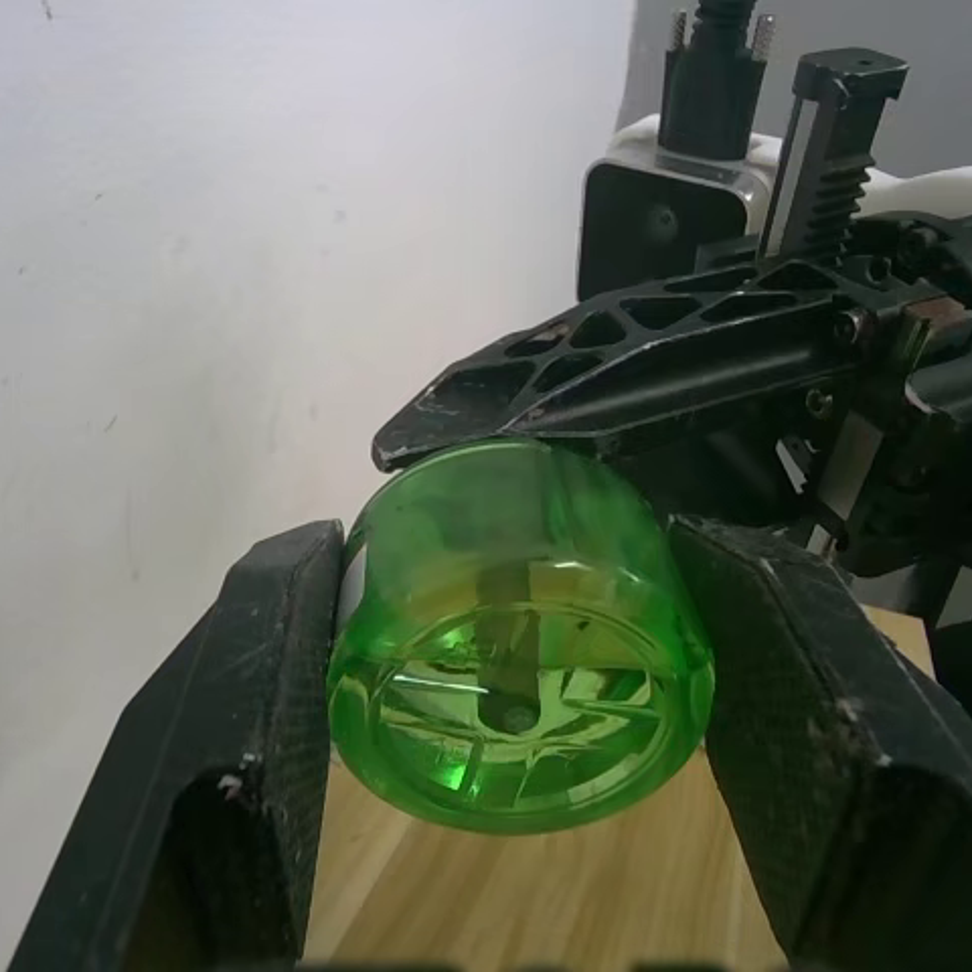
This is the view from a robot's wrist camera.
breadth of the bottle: 39 mm
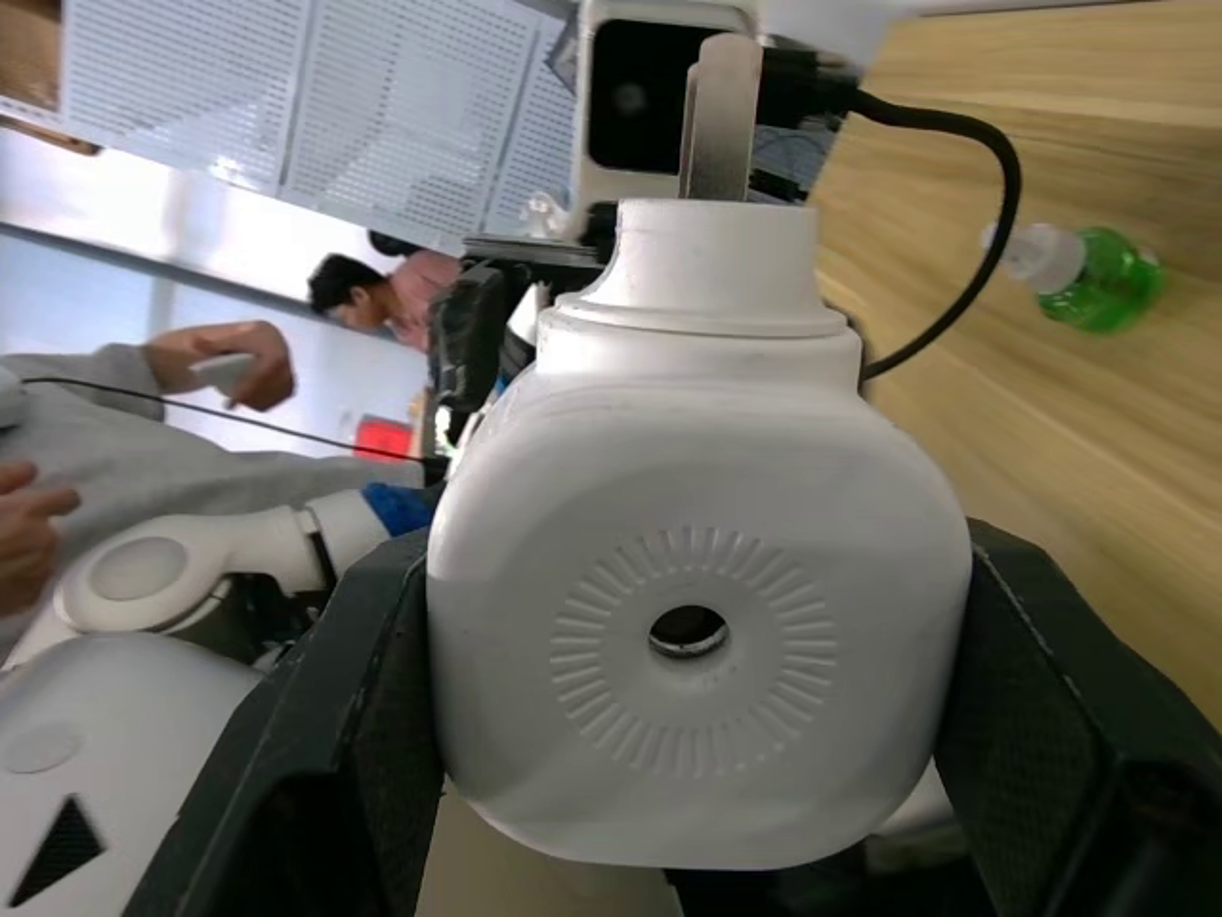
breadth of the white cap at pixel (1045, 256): 33 mm
